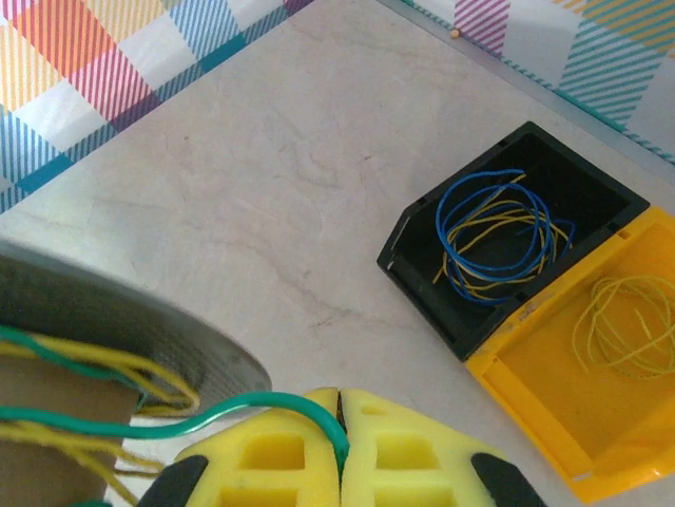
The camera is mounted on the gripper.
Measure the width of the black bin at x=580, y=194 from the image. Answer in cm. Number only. 11.7
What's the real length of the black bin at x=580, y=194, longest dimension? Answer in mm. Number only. 183
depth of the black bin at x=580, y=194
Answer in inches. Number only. 13.7
